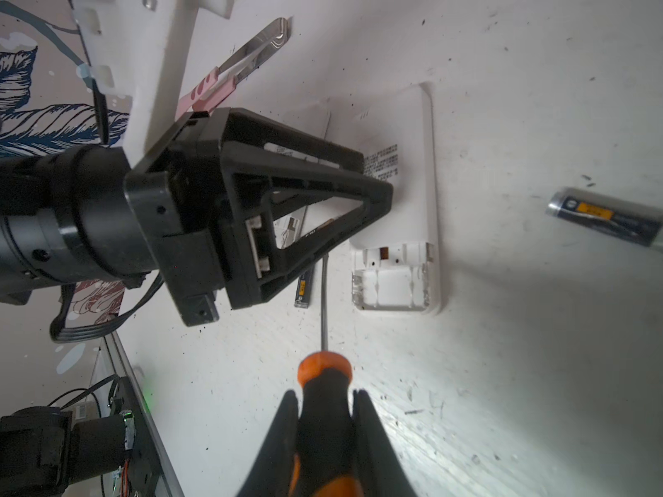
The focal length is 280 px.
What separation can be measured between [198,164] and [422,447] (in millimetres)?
163

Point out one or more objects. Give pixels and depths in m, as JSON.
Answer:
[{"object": "batteries", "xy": [303, 290], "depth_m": 0.214}, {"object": "orange-and-black screwdriver", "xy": [324, 387], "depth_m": 0.088}, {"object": "white remote control", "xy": [399, 142], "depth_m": 0.162}]

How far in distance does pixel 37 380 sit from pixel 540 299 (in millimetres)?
835

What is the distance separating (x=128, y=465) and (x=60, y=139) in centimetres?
52.9

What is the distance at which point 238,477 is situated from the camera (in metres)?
0.23

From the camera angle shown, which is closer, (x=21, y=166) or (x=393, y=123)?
(x=21, y=166)

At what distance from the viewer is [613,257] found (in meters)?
0.11

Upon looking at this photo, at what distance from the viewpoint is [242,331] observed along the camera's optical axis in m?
0.27

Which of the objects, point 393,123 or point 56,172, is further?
point 393,123

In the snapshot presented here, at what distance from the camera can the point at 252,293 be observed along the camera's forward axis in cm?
12.3

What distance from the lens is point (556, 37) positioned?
0.13m

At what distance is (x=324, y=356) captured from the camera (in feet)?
0.32

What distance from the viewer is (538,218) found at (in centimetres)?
12.8

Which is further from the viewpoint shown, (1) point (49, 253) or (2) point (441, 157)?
(2) point (441, 157)

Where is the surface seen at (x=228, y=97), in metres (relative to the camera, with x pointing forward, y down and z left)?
(0.377, -0.194, 0.142)

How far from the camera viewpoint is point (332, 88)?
23.5 centimetres

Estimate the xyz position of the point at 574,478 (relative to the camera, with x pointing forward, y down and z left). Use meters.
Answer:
(0.108, 0.081, -0.092)

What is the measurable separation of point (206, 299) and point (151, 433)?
0.38 meters
